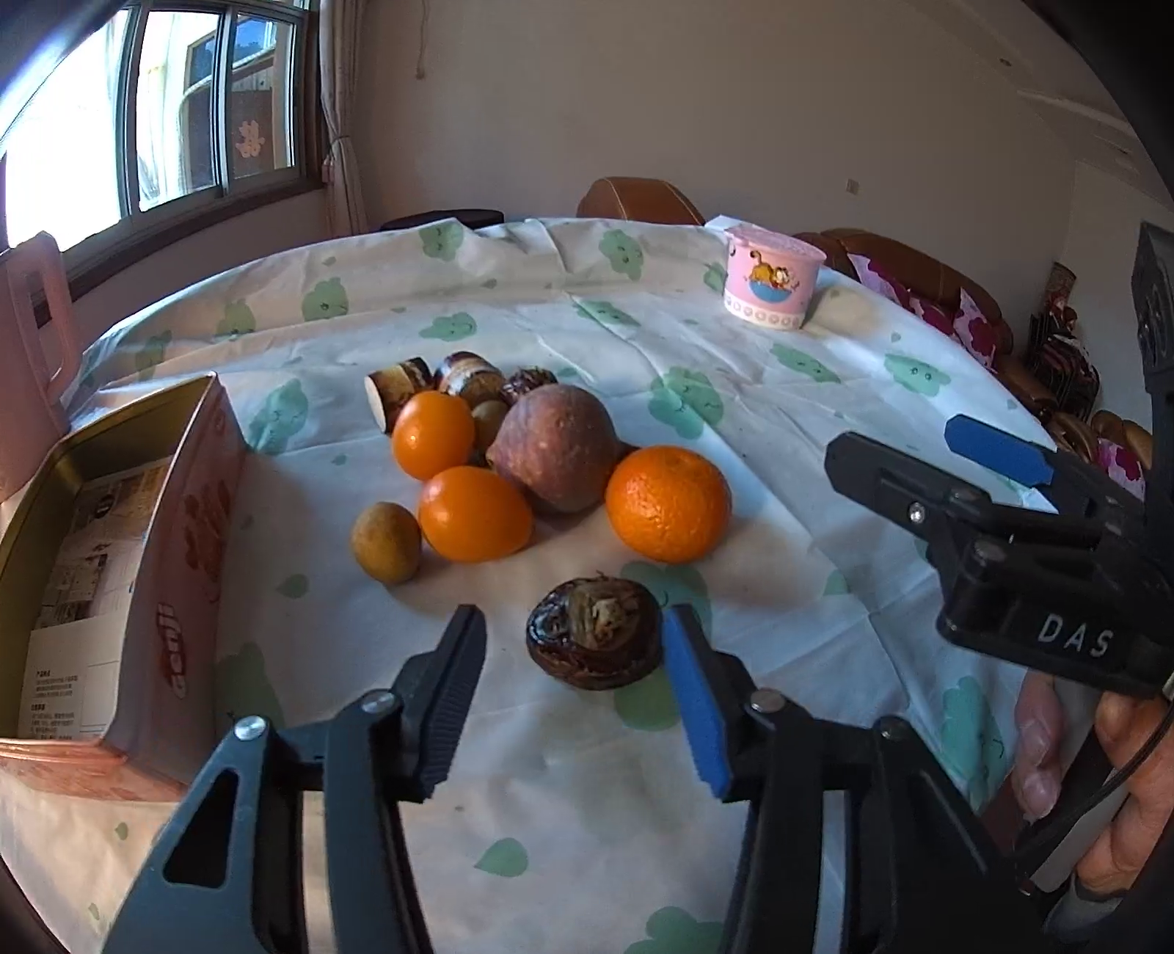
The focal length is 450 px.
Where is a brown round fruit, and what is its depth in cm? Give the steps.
Pixel: (554, 457)
Opposite edges: (505, 416), (611, 475)
Span in the image = sqrt((611 - 505)^2 + (475 - 416)^2) = 121 px
Physical span: about 4.4 cm
Depth = focal length * physical span / span in the image = 450 * 4.4 / 121 = 16.4 cm
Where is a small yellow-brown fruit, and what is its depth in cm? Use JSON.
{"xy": [384, 541], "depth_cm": 13.9}
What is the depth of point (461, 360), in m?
0.211
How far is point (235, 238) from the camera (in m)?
1.072
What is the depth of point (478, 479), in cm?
15.3
